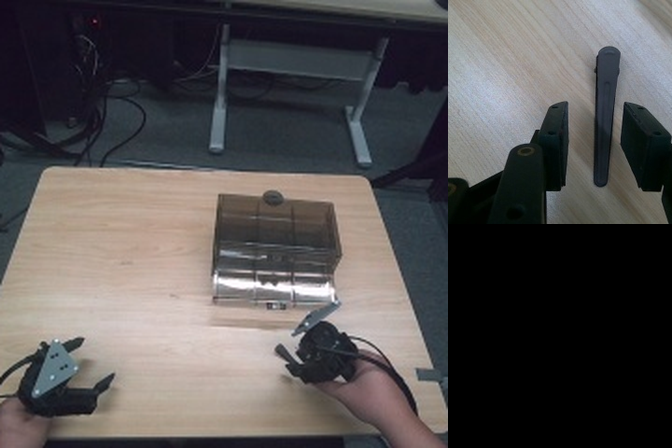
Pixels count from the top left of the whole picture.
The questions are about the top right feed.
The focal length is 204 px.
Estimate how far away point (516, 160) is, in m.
0.06
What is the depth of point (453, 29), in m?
0.13
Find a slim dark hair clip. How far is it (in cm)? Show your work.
Location: (604, 116)
Opposite edges: (600, 187), (609, 47)
Size in pixels = √((609 − 600)² + (187 − 47)²) = 140 px
Physical size ≈ 7.9 cm
Distance = focal length × physical size / size in pixels = 204 × 7.9 / 140 = 11.5 cm
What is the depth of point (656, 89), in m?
0.12
